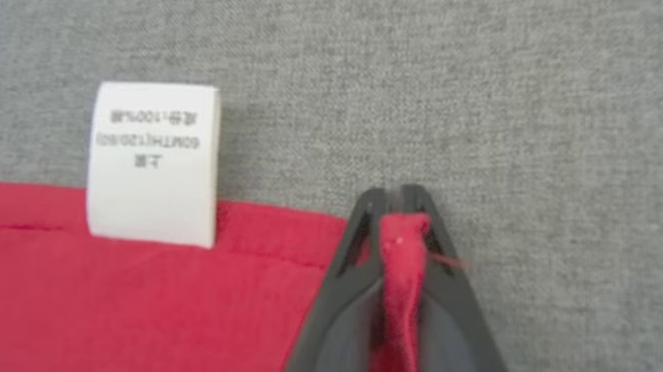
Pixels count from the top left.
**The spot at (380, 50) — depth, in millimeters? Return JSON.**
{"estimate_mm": 109}

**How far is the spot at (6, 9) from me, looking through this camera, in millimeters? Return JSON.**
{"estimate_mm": 155}

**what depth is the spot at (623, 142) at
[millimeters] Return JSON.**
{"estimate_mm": 87}

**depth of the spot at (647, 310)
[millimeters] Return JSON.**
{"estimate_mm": 80}

